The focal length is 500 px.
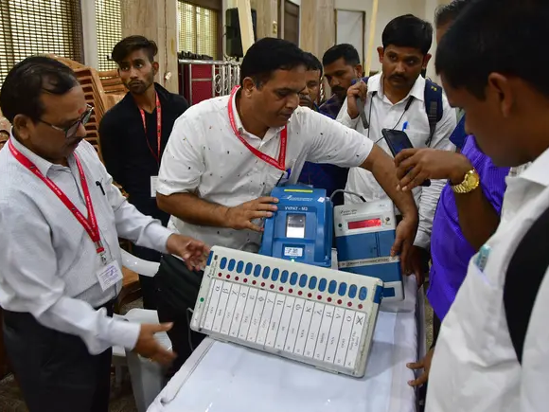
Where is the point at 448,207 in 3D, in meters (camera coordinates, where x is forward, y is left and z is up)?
(1.24, -0.44, 0.00)

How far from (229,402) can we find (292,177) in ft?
2.85

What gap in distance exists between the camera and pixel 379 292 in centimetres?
111

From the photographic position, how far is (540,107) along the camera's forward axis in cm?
65

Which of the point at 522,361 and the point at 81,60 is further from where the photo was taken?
the point at 81,60

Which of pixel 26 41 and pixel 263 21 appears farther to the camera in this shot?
pixel 263 21

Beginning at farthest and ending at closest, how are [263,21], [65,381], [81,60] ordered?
[263,21]
[81,60]
[65,381]

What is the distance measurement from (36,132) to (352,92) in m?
1.37

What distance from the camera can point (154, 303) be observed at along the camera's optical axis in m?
2.36

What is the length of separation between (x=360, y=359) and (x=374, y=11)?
2.80 meters

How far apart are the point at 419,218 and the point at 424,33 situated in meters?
0.80

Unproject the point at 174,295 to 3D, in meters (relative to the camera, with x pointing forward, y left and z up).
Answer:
(1.52, 0.31, -0.28)

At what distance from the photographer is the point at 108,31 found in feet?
13.4

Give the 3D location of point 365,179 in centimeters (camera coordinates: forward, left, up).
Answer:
(218, -40, 12)

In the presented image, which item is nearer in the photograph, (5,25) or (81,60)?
(5,25)

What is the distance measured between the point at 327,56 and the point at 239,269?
1.90m

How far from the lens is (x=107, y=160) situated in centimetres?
257

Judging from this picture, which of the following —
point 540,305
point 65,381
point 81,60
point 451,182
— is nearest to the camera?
point 540,305

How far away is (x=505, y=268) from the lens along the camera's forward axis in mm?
610

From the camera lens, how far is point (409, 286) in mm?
1578

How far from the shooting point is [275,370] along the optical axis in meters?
1.15

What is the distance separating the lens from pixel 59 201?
4.05ft

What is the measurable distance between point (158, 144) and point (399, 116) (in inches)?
48.1
